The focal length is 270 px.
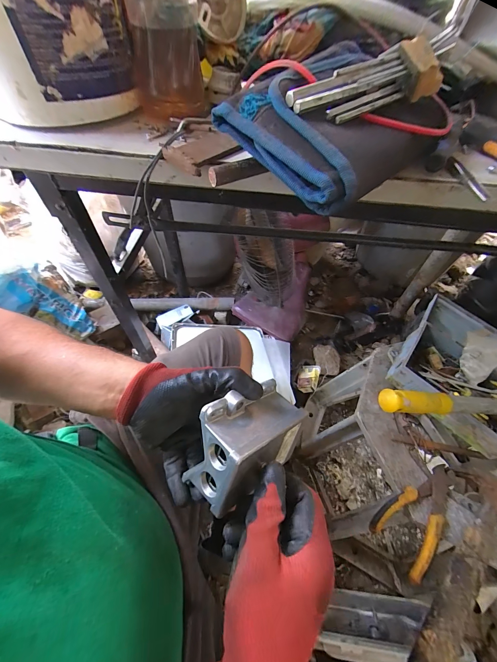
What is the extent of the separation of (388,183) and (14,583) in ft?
1.452

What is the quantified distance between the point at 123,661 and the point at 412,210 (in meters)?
0.480

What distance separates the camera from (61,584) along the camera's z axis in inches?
7.01

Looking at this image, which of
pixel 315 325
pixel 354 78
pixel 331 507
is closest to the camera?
pixel 354 78

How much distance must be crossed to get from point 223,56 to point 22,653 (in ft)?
2.044

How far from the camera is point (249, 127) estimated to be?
8.63 inches

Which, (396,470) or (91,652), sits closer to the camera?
(91,652)

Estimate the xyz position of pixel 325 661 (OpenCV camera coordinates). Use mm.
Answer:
(160, 685, 550)

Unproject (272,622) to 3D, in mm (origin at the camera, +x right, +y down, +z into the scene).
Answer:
(16, 191, 173)

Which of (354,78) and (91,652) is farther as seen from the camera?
(354,78)

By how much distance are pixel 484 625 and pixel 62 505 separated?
892 mm

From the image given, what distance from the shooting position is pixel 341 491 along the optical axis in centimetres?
73.0

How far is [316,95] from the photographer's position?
218 mm

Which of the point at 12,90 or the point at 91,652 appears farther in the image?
the point at 12,90

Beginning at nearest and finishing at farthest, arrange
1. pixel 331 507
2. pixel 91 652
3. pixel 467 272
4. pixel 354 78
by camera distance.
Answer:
pixel 91 652 → pixel 354 78 → pixel 331 507 → pixel 467 272

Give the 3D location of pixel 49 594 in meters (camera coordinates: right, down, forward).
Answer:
(-0.128, 0.170, 0.172)

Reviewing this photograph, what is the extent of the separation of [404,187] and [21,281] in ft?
2.758

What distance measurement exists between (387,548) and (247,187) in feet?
2.795

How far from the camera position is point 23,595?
0.531ft

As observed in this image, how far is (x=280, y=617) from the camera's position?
174 millimetres

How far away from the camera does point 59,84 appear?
10.69 inches

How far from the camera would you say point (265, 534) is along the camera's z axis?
203 mm

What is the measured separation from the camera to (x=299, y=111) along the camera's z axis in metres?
0.213
